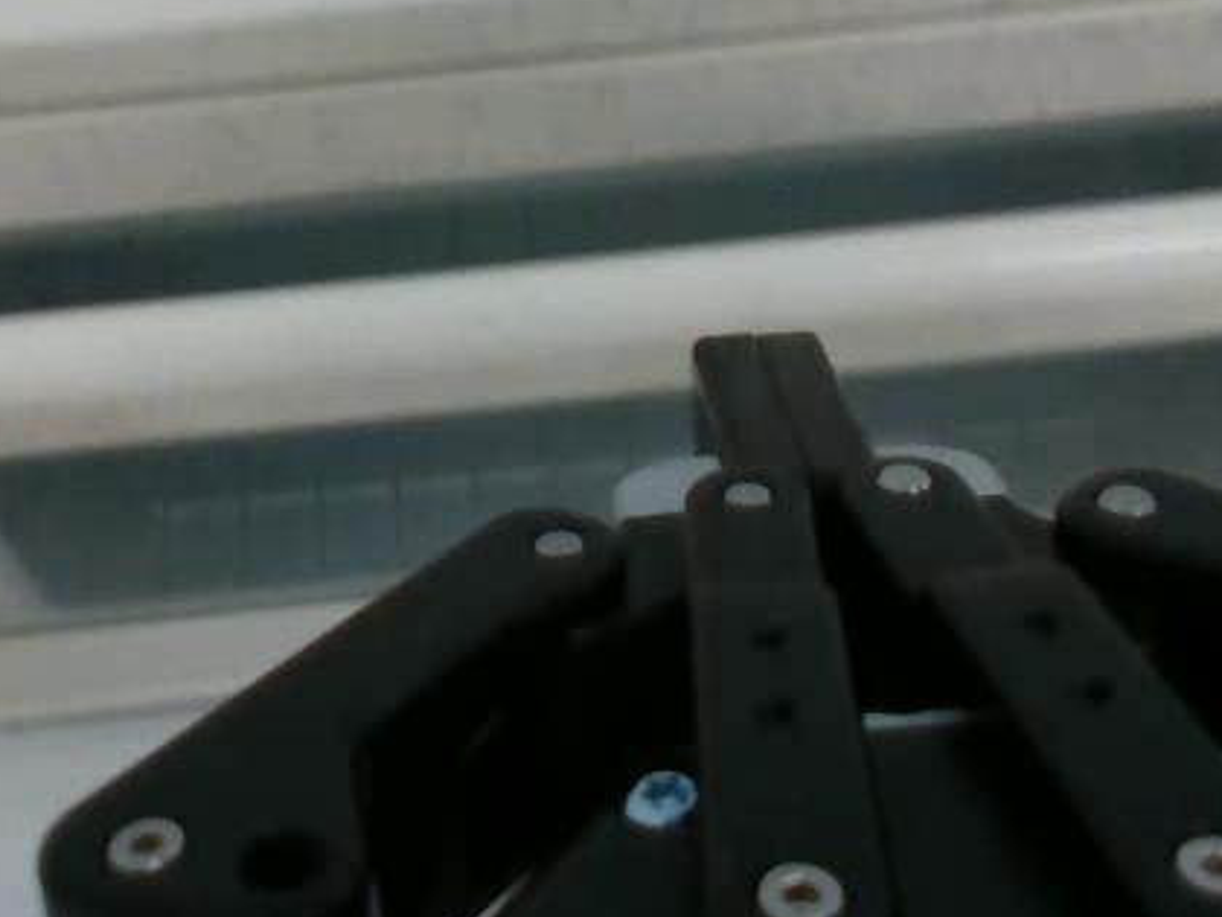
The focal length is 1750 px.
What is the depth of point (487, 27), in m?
0.260
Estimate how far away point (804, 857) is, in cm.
9.5
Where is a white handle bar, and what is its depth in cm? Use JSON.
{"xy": [432, 324], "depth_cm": 25.0}
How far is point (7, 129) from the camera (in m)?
0.272
